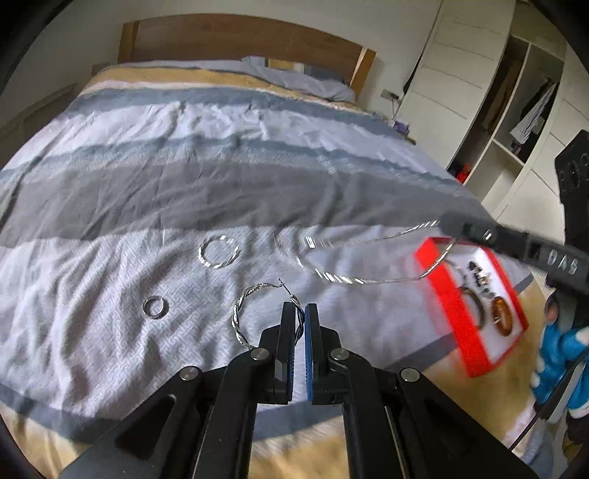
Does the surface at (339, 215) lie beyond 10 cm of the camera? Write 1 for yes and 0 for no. 1
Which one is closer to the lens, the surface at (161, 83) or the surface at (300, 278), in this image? The nearer one is the surface at (300, 278).
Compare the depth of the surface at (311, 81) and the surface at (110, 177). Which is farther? The surface at (311, 81) is more distant.
